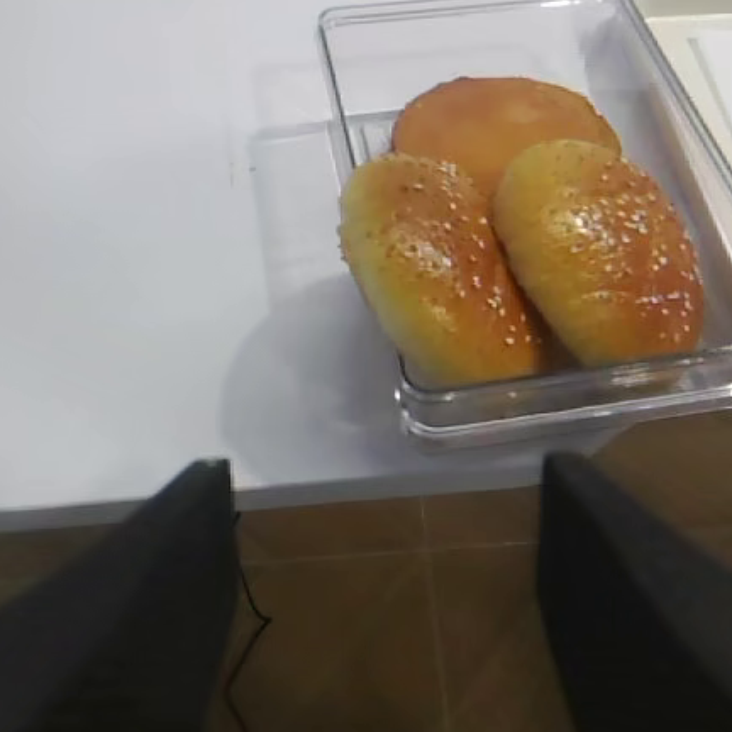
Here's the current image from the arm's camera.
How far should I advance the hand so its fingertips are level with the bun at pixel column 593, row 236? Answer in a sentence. Only counting the approach direction, the bun at pixel column 593, row 236 is forward of the fingertip plane by 15.0 centimetres.
